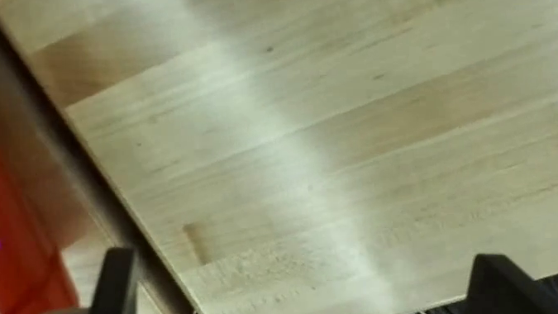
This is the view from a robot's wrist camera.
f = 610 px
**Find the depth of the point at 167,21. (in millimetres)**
roughly 243 millimetres

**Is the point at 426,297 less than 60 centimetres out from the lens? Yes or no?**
yes

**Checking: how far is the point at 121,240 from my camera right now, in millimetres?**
roughly 303 millimetres

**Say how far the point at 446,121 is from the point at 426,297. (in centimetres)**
roughly 10.2 centimetres

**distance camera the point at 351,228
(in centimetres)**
roughly 30.0 centimetres

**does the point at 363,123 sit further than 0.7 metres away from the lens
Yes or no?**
no

